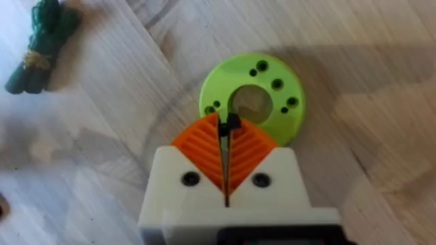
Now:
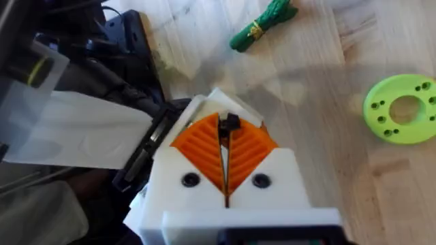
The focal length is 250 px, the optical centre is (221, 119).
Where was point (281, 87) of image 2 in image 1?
[108, 121]
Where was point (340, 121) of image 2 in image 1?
hidden
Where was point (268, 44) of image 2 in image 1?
[69, 70]
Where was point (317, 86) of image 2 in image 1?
[149, 105]
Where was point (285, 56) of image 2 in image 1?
[95, 78]
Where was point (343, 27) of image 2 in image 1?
[144, 15]
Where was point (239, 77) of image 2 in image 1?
[55, 126]
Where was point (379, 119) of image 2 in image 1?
hidden
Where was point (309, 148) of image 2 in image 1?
hidden
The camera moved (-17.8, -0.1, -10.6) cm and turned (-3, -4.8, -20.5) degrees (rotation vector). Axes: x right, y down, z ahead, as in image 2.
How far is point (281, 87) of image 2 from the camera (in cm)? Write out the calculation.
Same point in image 1: (108, 121)
Lens distortion: small
Corrected for the turn = (108, 121) rotated by (3, 4.8, 20.5) degrees = (140, 73)
Parallax in x = 140 - 281 = -141 px
Pixels from centre = 140 - 221 = -81 px
Depth = (focal length · move right - pixels from centre · move ahead) / parallax = (250 · (-17.8) - (-81) · (-10.6)) / (-141) = (-4450 - 858.6) / (-141) = -5308.6 / (-141) = 37.6 cm
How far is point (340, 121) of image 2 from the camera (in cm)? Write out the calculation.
Same point in image 1: hidden, so can't triangulate
Depth by eye ≈ 35.6 cm
